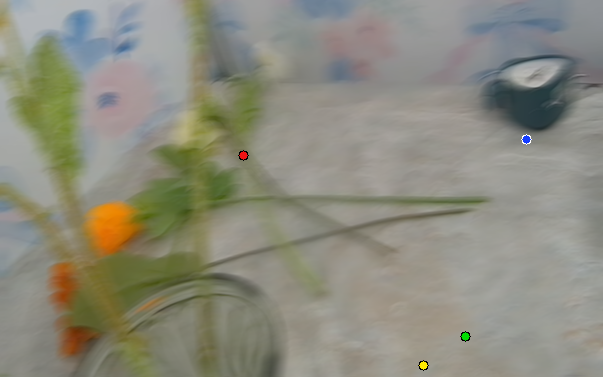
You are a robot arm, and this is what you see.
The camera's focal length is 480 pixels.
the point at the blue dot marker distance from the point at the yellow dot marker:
30.4 cm.
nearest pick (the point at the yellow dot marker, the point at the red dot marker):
The point at the yellow dot marker.
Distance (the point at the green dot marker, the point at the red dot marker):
38.2 cm.
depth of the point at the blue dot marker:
58.0 cm.
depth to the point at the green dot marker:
43.2 cm.
